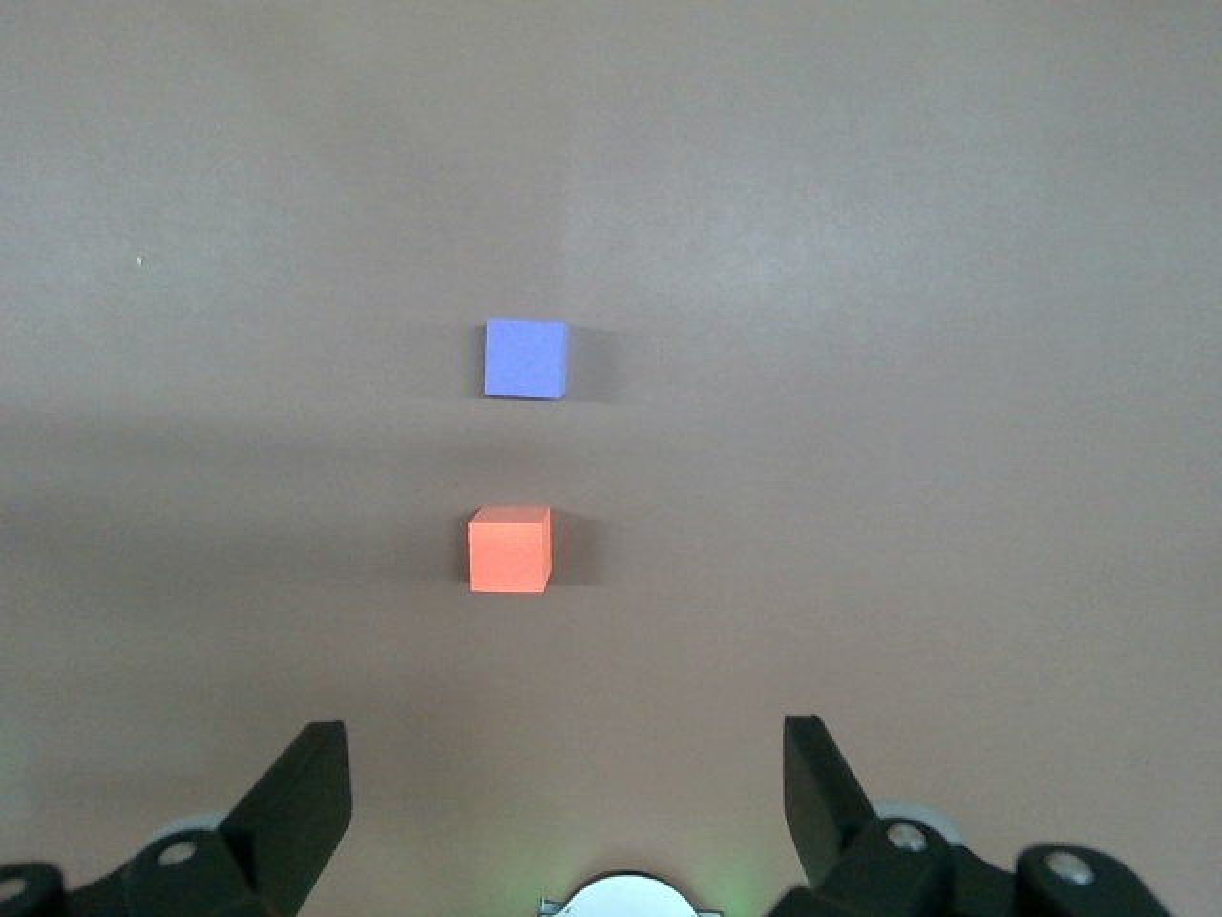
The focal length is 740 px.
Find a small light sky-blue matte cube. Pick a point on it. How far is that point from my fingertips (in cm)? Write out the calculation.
Where the fingertips would meet: at (567, 730), depth ≈ 16.4 cm
Small light sky-blue matte cube: at (524, 352), depth ≈ 58.4 cm
Ahead = object depth − fingertip depth = 58.4 − 16.4 = 42.0 cm
Right of the fingertips ≈ -6.1 cm
Down from the fingertips ≈ -14.6 cm
Total distance = √(ahead² + right² + down²) = √(42.0² + (-6.1)² + (-14.6)²) = 44.9 cm
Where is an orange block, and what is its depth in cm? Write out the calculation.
Position in the image: (506, 535)
Edges: (470, 550), (550, 550)
Apparent size = 550 − 470 = 80 px
Actual size ≈ 6.7 cm
Depth = focal length × actual size / apparent size = 740 × 6.7 / 80 = 62.0 cm
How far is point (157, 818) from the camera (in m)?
0.742
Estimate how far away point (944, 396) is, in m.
0.639
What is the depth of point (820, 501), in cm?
65.9
